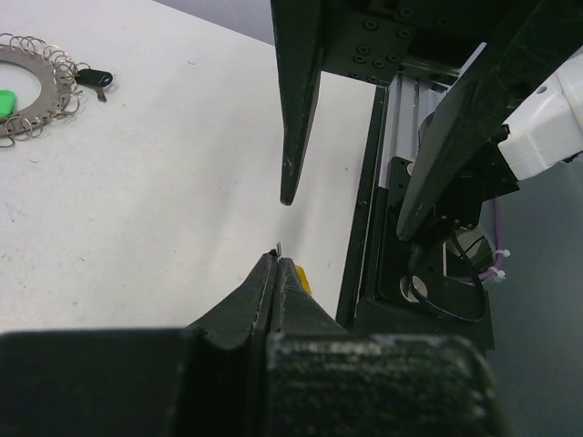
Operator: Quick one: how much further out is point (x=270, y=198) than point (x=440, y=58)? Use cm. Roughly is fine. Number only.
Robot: 21
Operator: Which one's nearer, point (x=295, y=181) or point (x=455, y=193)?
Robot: point (x=295, y=181)
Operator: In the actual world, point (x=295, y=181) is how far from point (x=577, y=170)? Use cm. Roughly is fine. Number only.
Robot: 59
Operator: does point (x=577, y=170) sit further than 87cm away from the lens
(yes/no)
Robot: no
